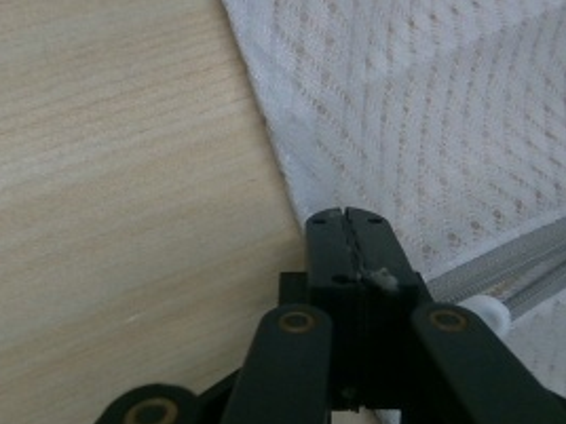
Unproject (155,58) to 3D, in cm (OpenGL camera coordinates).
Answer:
(-3.0, 3.6, -11.0)

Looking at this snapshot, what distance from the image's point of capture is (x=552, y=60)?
13.7 cm

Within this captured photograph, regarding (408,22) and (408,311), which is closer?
(408,311)

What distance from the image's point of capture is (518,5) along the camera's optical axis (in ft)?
0.427

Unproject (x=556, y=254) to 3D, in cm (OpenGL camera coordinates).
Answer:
(7.4, -1.1, -11.9)

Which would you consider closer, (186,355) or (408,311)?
(408,311)

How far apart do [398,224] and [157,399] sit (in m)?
0.067

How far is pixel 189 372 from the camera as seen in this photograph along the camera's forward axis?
0.106 m

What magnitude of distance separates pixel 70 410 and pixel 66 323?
1.9 cm

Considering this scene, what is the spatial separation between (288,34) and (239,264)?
0.191 ft

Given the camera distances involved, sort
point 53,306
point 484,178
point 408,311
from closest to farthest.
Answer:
1. point 408,311
2. point 53,306
3. point 484,178

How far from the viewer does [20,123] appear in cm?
10.3

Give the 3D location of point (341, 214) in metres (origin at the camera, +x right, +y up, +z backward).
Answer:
(0.012, 0.000, -0.096)

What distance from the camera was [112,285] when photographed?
10.4 centimetres

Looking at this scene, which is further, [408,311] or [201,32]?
[201,32]

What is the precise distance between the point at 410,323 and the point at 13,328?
8.3 centimetres

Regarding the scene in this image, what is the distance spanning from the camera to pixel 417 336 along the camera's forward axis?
0.065 m

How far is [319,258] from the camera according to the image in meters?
0.080

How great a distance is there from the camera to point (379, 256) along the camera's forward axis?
81 millimetres

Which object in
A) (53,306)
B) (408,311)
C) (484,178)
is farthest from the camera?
(484,178)

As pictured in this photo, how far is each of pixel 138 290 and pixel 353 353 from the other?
0.054 metres

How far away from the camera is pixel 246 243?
0.364ft

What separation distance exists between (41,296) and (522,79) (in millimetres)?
141
